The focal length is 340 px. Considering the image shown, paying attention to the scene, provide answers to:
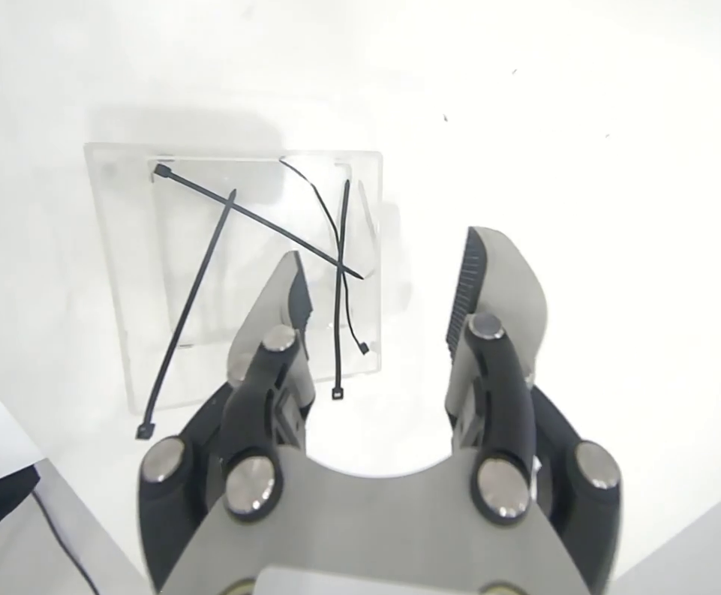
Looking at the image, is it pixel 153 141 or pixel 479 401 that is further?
pixel 153 141

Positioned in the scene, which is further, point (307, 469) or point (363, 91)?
point (363, 91)

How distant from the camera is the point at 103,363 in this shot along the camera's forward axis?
0.163 meters

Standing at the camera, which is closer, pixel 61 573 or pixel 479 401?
pixel 479 401

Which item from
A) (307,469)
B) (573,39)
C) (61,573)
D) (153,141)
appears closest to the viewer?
(307,469)

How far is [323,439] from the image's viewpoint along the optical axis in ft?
0.683

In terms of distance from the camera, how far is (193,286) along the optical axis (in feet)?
0.524

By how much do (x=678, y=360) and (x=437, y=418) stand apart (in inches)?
8.38

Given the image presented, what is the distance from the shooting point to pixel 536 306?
9.2 cm

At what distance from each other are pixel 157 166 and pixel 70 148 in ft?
0.096

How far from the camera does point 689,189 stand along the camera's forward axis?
0.689ft

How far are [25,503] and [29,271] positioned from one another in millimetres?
1073

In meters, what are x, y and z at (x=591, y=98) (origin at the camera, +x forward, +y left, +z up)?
(0.171, -0.135, 0.116)

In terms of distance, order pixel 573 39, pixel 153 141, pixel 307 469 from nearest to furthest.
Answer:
pixel 307 469 → pixel 153 141 → pixel 573 39

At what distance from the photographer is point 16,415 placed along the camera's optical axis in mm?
163

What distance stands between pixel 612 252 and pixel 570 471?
8.01 inches

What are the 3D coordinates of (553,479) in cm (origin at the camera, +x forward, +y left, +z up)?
(7.2, -4.0, -3.6)

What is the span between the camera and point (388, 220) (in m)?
0.170

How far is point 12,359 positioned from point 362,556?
6.86 inches

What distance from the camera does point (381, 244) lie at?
174 millimetres

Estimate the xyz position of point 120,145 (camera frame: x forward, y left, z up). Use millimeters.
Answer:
(134, 96, 62)

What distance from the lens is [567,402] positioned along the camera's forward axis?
9.79 inches

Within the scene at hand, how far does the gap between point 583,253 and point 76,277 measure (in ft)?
0.890
